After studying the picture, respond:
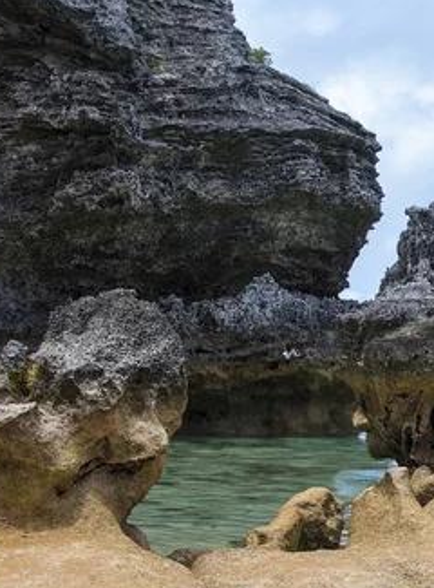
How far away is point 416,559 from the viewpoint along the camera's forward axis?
680cm

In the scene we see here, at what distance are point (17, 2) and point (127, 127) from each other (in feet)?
9.44

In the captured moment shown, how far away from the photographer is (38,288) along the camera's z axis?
81.2ft

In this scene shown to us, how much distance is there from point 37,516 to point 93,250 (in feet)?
58.5

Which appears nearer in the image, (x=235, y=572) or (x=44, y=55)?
(x=235, y=572)

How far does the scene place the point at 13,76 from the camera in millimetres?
22781

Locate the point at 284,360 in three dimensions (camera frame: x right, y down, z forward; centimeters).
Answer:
(132, 130, 2426)

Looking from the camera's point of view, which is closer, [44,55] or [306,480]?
[306,480]

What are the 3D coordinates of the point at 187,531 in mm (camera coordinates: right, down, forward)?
(-250, 1977, 10334)

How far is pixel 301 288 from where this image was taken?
27049 millimetres

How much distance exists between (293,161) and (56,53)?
5158 millimetres

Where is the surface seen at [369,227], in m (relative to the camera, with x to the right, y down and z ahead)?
(3.31, -1.45, 27.01)

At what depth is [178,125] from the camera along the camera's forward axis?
23.9 metres

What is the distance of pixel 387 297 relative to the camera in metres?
12.5

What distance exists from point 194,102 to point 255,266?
13.3 feet

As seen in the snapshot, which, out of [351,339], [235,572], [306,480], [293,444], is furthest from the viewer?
[293,444]

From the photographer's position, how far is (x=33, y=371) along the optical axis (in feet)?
24.3

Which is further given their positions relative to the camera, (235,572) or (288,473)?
(288,473)

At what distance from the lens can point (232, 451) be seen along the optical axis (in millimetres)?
19909

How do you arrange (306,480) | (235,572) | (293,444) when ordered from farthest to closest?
(293,444) > (306,480) > (235,572)

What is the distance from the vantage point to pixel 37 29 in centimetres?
2253

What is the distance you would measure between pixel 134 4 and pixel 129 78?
1.79m

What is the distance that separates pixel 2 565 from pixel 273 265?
66.7 ft
